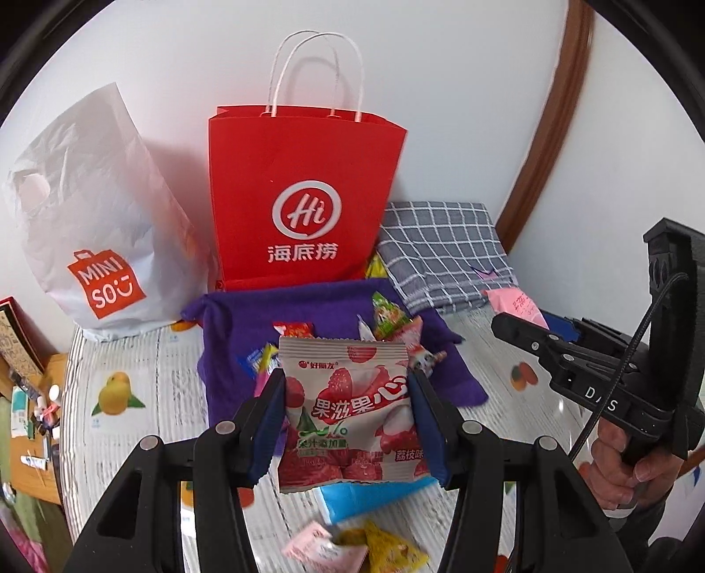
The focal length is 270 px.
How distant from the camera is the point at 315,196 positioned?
30.2 centimetres

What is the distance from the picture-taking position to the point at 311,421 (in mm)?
102

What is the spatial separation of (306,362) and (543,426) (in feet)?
1.450

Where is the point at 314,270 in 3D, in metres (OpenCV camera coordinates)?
(-0.048, -0.052, 0.394)

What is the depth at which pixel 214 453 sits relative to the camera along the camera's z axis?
63 millimetres

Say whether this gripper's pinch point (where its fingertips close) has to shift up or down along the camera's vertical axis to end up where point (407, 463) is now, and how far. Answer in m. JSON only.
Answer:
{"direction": "down", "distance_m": 0.032}

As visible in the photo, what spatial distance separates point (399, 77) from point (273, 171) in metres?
0.278

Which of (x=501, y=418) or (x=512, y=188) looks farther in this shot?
(x=512, y=188)

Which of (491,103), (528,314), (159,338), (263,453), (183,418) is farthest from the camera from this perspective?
(491,103)

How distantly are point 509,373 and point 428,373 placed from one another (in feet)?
0.625

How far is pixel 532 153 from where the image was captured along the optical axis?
19.09 inches

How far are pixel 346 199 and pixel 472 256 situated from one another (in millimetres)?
340

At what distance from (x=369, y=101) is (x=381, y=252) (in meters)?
0.255

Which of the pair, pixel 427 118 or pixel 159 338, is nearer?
pixel 159 338

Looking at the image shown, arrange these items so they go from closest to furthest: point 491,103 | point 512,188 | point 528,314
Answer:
point 528,314, point 491,103, point 512,188

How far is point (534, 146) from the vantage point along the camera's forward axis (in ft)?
1.550

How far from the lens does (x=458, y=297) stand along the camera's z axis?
420mm

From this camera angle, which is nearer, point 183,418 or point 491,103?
point 183,418

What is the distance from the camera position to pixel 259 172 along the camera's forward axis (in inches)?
9.95

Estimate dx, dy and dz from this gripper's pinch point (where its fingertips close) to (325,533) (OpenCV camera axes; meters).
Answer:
(-0.021, 0.189, 0.066)

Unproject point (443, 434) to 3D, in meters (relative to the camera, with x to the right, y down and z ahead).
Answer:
(0.030, 0.040, 0.075)

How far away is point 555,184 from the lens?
485 millimetres

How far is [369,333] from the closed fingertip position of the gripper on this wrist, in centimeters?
21.3

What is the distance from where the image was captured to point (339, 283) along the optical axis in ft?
1.356

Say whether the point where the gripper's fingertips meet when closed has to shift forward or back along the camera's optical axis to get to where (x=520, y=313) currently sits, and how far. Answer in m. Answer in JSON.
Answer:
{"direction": "forward", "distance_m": 0.033}

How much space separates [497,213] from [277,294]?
61.9cm

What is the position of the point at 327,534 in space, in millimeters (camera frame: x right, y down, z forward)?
(-20, 222, 193)
